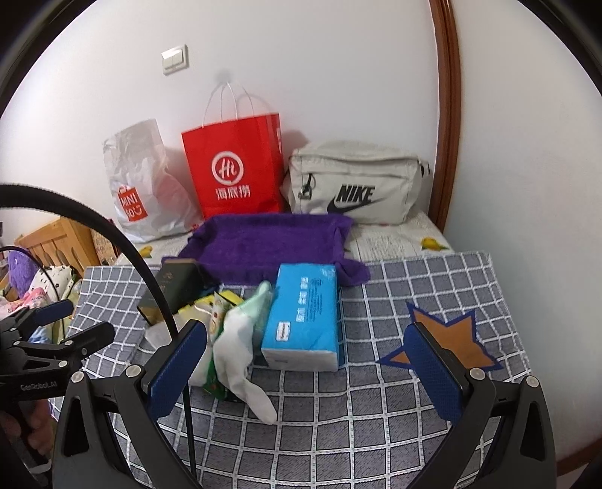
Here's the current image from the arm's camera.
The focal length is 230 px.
I'd like the distance from the camera to the dark box near (169, 285). 33.2 cm
How much farther than the white-and-green sock near (244, 342) is the purple towel tray near (271, 240) from the camera? 27.3 cm
Next, the distance between the white-and-green sock near (244, 342) and the grey Nike pouch near (357, 180). 42.9 cm
Which sits in front relative to the camera, the white Miniso bag near (143, 188) or the blue tissue pack near (304, 312)? the blue tissue pack
What's the distance from my viewpoint to the spot at (321, 450)? 18.2 cm
The red paper bag near (237, 169) and the white Miniso bag near (143, 188): distance? 24.8 cm
